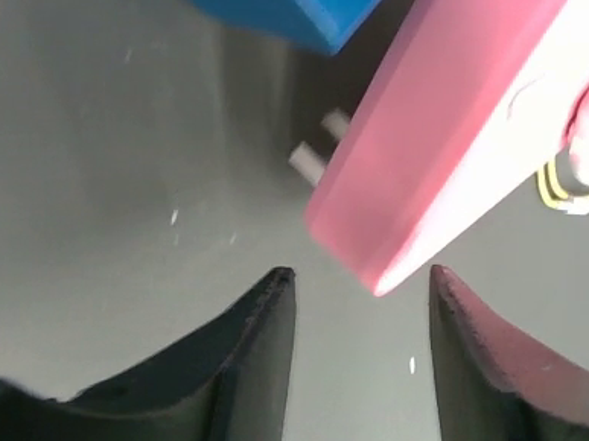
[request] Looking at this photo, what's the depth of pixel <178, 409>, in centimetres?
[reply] 6.6 cm
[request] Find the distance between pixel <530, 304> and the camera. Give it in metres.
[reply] 0.306 m
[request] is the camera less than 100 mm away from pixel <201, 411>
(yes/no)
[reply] Yes
